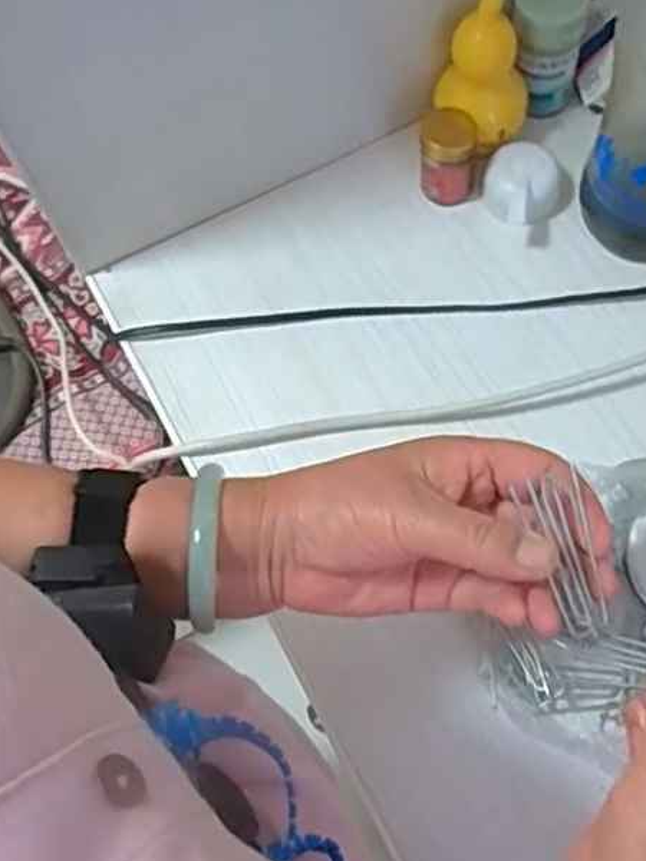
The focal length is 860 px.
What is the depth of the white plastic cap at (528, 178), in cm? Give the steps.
Edge pixels: (523, 140), (523, 226)
Physical size ≈ 6.0 cm
Size in the image = 226 - 140 = 86 px
Distance from the camera = focal length * physical size / size in the image = 860 * 6.0 / 86 = 60.0 cm
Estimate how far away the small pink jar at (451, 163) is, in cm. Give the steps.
Edge pixels: (448, 109), (448, 206)
Physical size ≈ 6.8 cm
Size in the image = 206 - 109 = 97 px
Distance from the camera = focal length * physical size / size in the image = 860 * 6.8 / 97 = 60.3 cm
